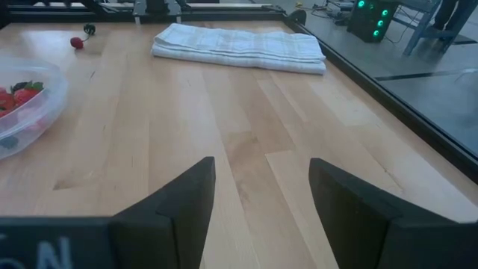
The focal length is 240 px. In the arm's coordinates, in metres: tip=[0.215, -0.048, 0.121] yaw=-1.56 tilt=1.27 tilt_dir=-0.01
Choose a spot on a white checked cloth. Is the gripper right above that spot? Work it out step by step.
White checked cloth: at (278, 51)
Going straight down, the gripper lands: below the picture
Offset right in the picture ≈ 0.079 m
Offset up in the picture ≈ 0.429 m
Picture right, in the arm's axes = (cos(yaw), sin(yaw)) = (cos(-1.56), sin(-1.56)) = (0.011, -1.000)
Picture up, in the arm's axes = (-sin(yaw), cos(yaw)) = (1.000, 0.011)
Move = offset right * picture right + offset up * picture up = 0.079 * (0.011, -1.000) + 0.429 * (1.000, 0.011) = (0.430, -0.074) m
Target = tip + move = (0.215, -0.048) + (0.430, -0.074) = (0.645, -0.122) m
Length of the move = sqrt(0.430^2 + (-0.074)^2) = 0.436 m
Lined up (within 0.02 m)? 0.436 >= 0.02, so no
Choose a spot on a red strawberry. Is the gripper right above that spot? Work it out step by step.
Red strawberry: at (24, 94)
Going straight down, the gripper lands: below the picture
Offset right in the picture ≈ -0.273 m
Offset up in the picture ≈ 0.189 m
Picture right, in the arm's axes = (cos(yaw), sin(yaw)) = (cos(-1.56), sin(-1.56)) = (0.011, -1.000)
Picture up, in the arm's axes = (-sin(yaw), cos(yaw)) = (1.000, 0.011)
Move = offset right * picture right + offset up * picture up = -0.273 * (0.011, -1.000) + 0.189 * (1.000, 0.011) = (0.186, 0.275) m
Target = tip + move = (0.215, -0.048) + (0.186, 0.275) = (0.401, 0.227) m
Length of the move = sqrt(0.186^2 + 0.275^2) = 0.332 m
Lined up (within 0.02 m)? 0.332 >= 0.02, so no
